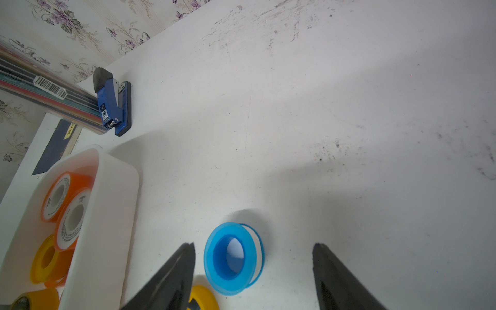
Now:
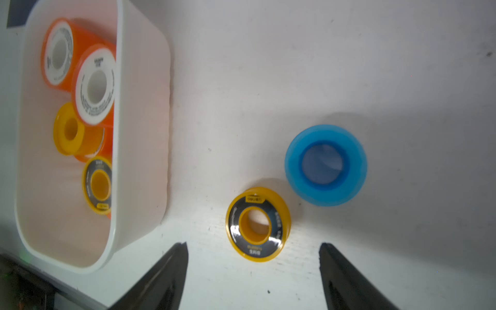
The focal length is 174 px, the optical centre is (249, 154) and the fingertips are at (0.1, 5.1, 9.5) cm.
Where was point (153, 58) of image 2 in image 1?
[122, 189]
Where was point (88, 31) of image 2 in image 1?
[82, 176]
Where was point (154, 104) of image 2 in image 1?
[118, 223]
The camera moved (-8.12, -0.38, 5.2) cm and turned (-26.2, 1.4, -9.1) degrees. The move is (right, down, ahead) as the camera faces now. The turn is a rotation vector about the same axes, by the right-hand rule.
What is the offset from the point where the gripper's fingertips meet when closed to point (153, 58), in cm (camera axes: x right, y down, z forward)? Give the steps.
Match in image 1: (122, 189)
Lens distortion: small
Without the rotation = (122, 189) rotated by (26.2, -1.4, 9.1) degrees = (112, 85)
Disparity in x = 112 - 153 = -41 px
Pixels from centre = 112 - 249 = -137 px
Depth = (focal length * move right - pixels from centre * move ahead) / disparity = (174 * (-8.12) - (-137) * 5.2) / (-41) = (-1412.88 - (-712.4)) / (-41) = -700.48 / (-41) = 17.1 cm
Right of the camera ~ -9.5 cm
Down from the camera ~ -8.8 cm
Offset = (right, down, depth) - fingertips = (-9.5, -8.8, 17.1) - (0.1, 5.1, 9.5) = (-9.6, -13.9, 7.6) cm
Between the fingers? no
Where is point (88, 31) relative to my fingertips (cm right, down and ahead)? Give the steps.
Match in image 1: (82, 176)
Lens distortion: small, but non-square pixels can throw off triangulation
Depth ~ 19.1 cm
Right of the camera ~ -17.8 cm
Down from the camera ~ -12.6 cm
Offset = (right, down, depth) - fingertips = (-17.8, -12.6, 19.1) - (0.1, 5.1, 9.5) = (-17.9, -17.7, 9.6) cm
Between the fingers? no
